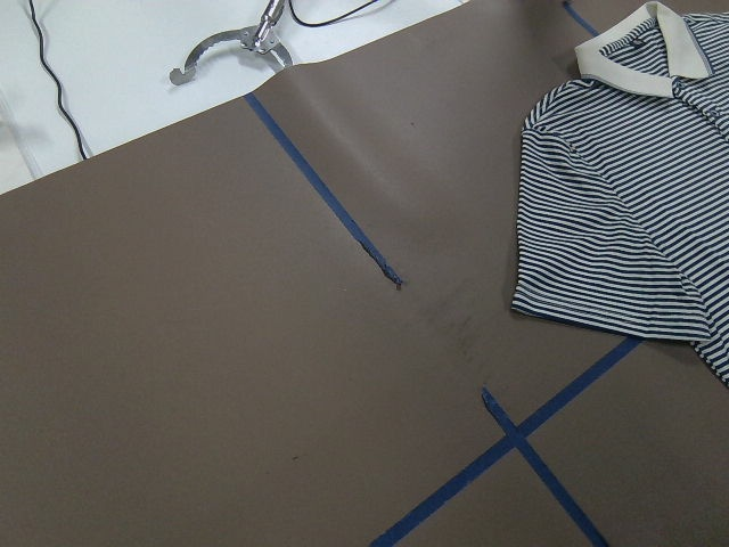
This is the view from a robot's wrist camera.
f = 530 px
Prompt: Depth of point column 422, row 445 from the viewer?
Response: About 38.9 cm.

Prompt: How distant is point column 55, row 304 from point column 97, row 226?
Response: Approximately 7.5 cm.

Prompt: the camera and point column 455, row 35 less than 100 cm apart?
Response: Yes.

